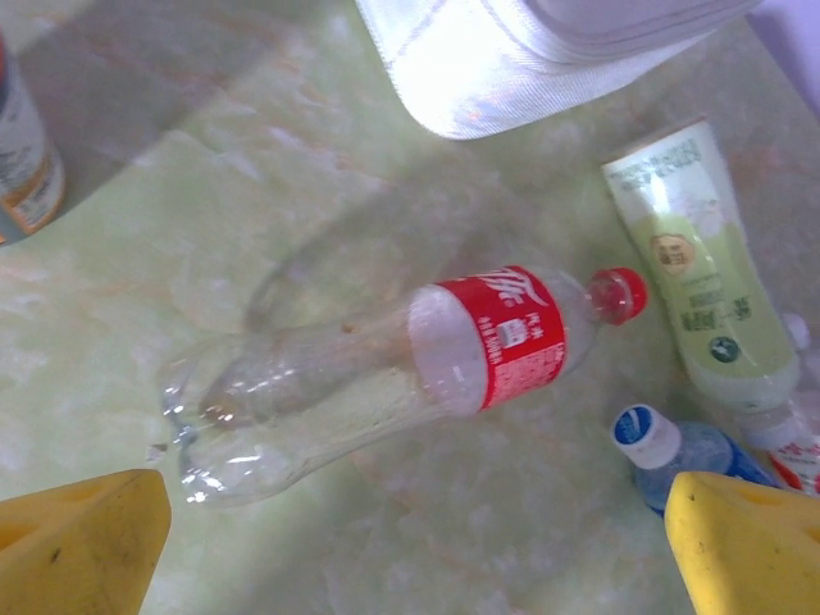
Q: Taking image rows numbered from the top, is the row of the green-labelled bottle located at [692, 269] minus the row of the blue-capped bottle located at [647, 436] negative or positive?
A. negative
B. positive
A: A. negative
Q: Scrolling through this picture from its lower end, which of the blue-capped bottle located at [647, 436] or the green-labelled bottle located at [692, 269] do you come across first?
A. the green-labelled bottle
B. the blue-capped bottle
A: B. the blue-capped bottle
